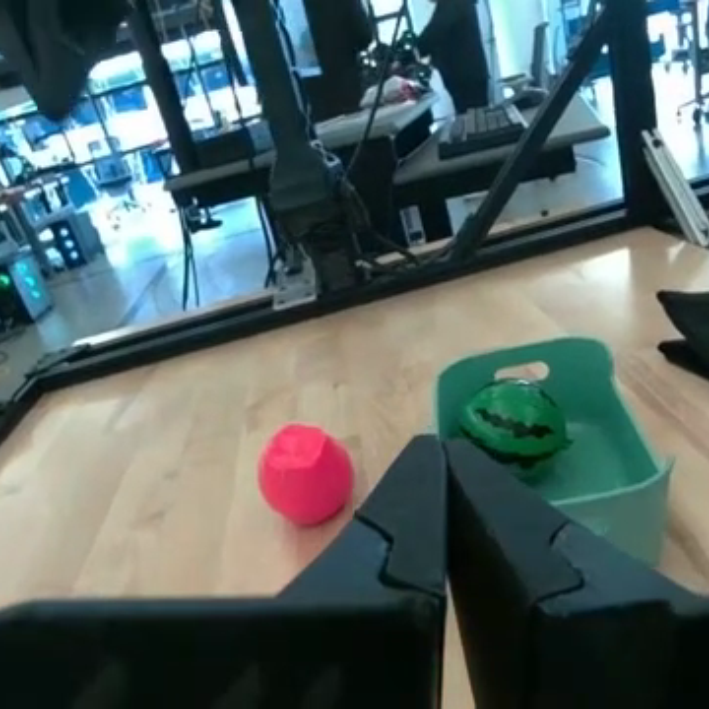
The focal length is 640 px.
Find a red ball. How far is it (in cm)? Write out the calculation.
Location: (304, 475)
Edges: (280, 513), (334, 438)
Size in pixels = sqrt((334 - 280)^2 + (513 - 438)^2) = 92 px
Physical size ≈ 5.4 cm
Depth = focal length * physical size / size in pixels = 640 * 5.4 / 92 = 37.6 cm
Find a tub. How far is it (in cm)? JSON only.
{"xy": [562, 448], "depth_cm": 35.8}
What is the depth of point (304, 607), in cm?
3.6
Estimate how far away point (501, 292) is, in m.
0.661
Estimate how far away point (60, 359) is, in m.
0.758
